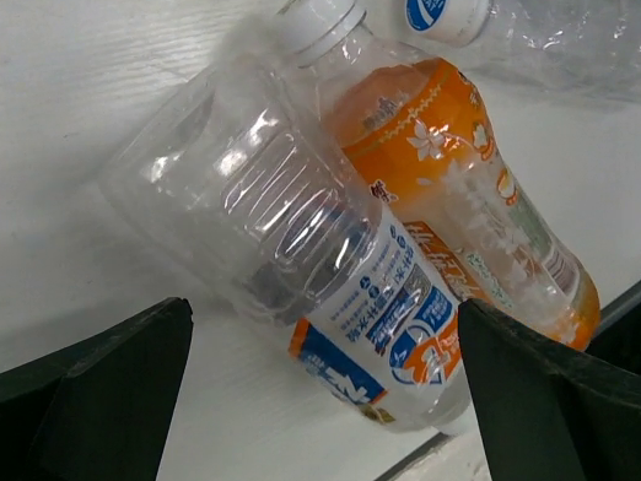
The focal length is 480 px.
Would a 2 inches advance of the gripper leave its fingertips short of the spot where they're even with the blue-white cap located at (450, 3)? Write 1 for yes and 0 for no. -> 1
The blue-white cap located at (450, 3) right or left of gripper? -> right
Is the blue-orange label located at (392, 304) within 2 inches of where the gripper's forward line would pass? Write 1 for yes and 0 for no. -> 1
